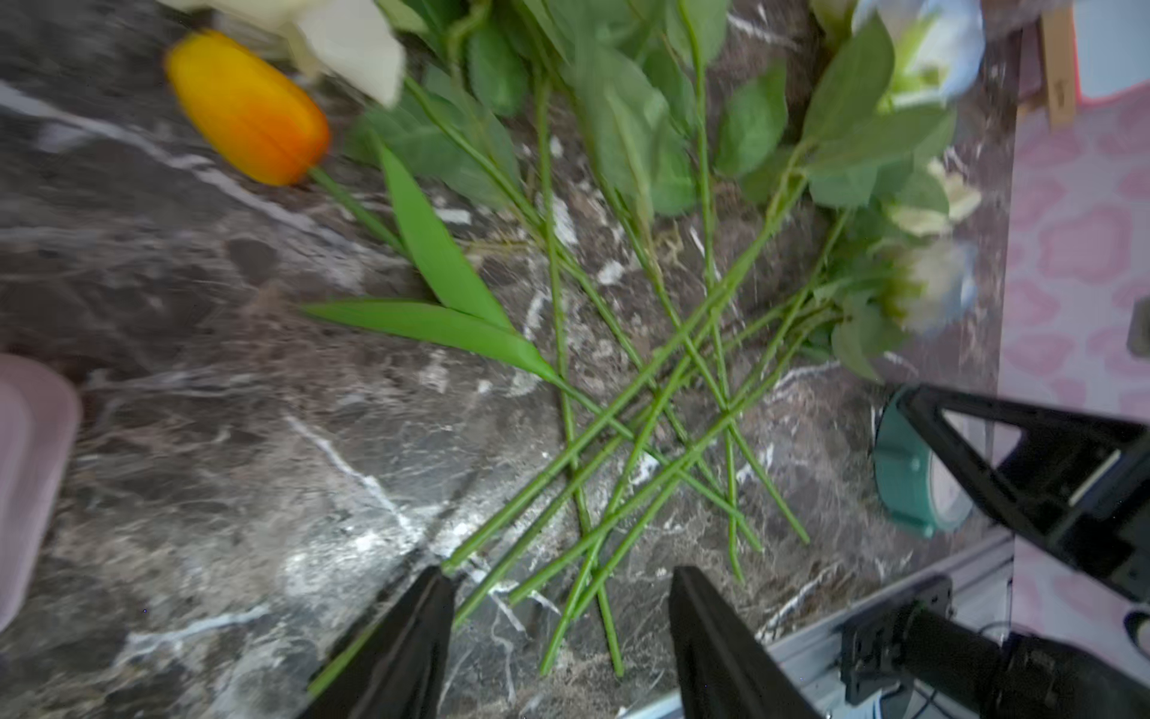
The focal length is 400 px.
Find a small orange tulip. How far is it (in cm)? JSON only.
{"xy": [257, 118], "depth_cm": 13.1}
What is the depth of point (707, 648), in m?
0.077
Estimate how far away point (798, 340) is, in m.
0.296
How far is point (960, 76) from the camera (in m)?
0.247
